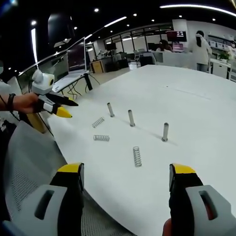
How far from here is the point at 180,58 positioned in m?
0.978

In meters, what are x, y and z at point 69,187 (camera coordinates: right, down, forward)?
(-0.039, 0.053, 0.061)

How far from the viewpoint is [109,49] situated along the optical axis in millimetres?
4311

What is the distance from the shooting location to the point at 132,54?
4.836m

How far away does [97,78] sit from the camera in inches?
164.36

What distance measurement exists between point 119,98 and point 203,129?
15.40 inches

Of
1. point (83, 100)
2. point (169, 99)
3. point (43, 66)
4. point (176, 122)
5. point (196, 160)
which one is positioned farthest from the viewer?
point (43, 66)

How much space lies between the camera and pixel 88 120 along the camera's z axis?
16.40 inches

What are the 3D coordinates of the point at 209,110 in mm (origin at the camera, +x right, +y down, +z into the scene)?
(358, -33, 291)

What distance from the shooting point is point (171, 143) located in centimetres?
24.1

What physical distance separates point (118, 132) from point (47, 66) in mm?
6500

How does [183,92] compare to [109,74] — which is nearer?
[183,92]

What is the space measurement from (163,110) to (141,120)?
99 millimetres

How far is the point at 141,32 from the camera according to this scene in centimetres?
418.3

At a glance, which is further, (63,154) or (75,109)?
(75,109)

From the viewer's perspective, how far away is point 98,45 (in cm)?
490.9

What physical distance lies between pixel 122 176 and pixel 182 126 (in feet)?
0.742

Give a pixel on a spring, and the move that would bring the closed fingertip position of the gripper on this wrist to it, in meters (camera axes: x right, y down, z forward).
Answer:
[137, 156], offset (0.034, 0.029, 0.112)
